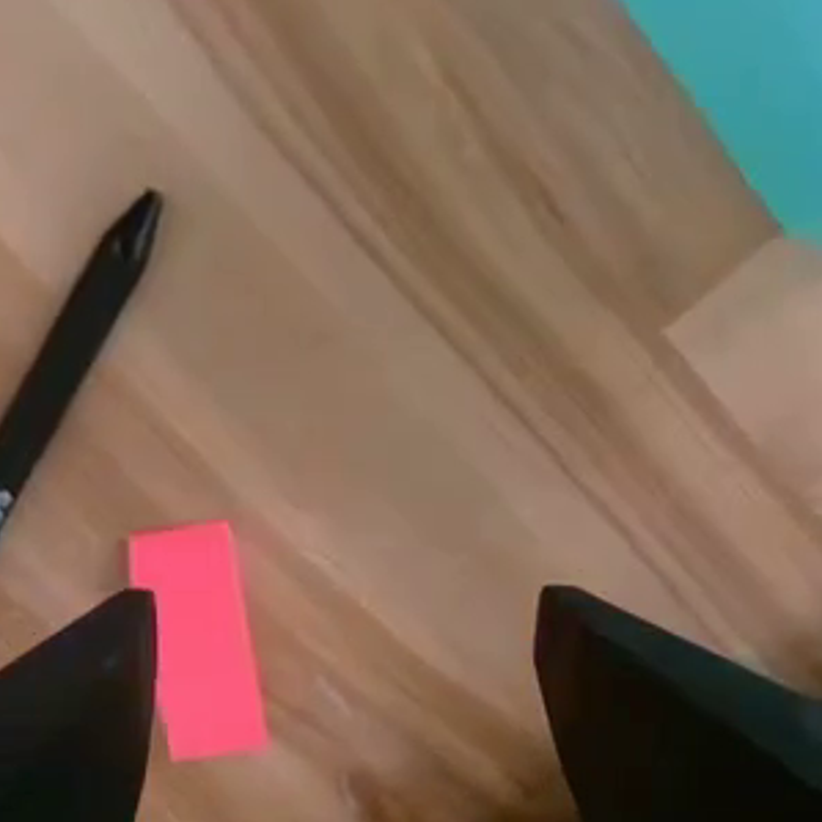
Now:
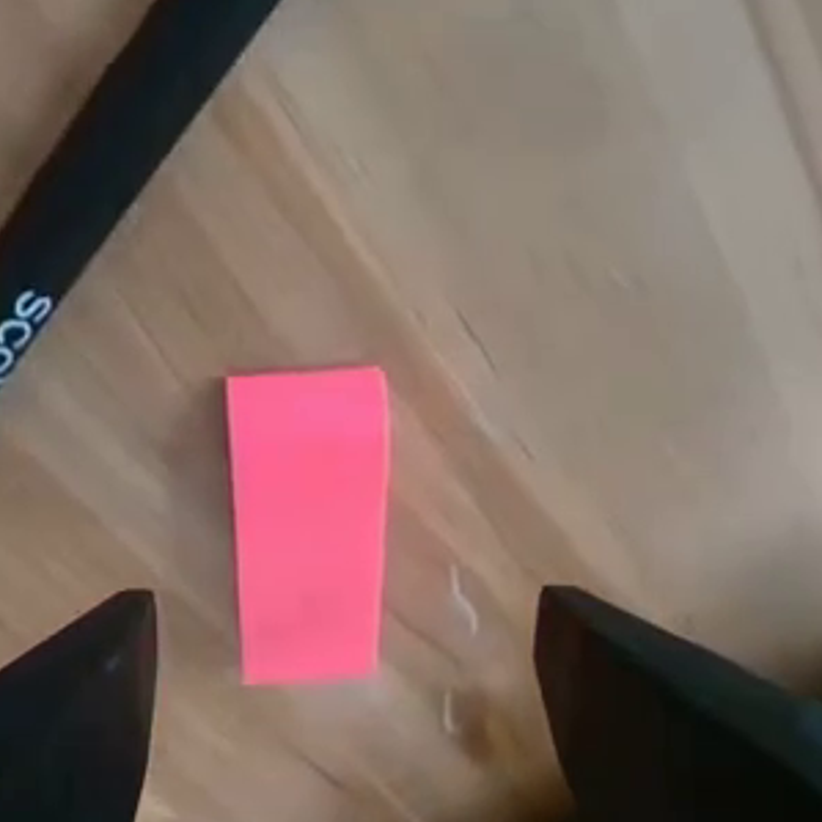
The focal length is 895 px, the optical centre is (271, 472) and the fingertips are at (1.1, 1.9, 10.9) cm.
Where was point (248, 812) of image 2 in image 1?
out of view
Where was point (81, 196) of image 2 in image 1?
[20, 430]
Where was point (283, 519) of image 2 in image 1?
[178, 628]
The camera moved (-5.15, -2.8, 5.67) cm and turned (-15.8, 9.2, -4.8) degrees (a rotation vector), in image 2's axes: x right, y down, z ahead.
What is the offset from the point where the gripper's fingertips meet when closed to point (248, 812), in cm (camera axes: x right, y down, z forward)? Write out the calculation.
Match in image 1: out of view, so can't triangulate
Estimated depth ≈ 16.6 cm
Right of the camera = (x - centre x) · depth / focal length = (248 - 271) · 16.6 / 895 = -0.4 cm
Down from the camera = (y - centre y) · depth / focal length = (812 - 472) · 16.6 / 895 = 6.3 cm
Offset = (right, down, depth) - fingertips = (-0.4, 6.3, 16.6) - (1.1, 1.9, 10.9) = (-1.5, 4.4, 5.7) cm
Is that point where the fingertips would close? no
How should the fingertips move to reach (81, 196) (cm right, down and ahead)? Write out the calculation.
Match in image 1: (20, 430)
Lens distortion: small
With the camera's turn undone = (20, 430) rotated by (15.8, -9.2, 4.8) degrees = (-149, 131)
Shift in x = -149 - 81 = -230 px
Pixels from centre = -149 - 271 = -420 px
Depth = (focal length · move right - pixels from centre · move ahead) / shift = (895 · (-5.15) - (-420) · 5.67) / (-230) = (-4609.25 - (-2381.4)) / (-230) = -2227.85 / (-230) = 9.7 cm
Right of the camera = (x - centre x) · depth / focal length = (81 - 271) · 9.7 / 895 = -2.1 cm
Down from the camera = (y - centre y) · depth / focal length = (196 - 472) · 9.7 / 895 = -3.0 cm
Offset = (right, down, depth) - fingertips = (-2.1, -3.0, 9.7) - (1.1, 1.9, 10.9) = (-3.2, -4.9, -1.2) cm
Is that point where the fingertips would close? no
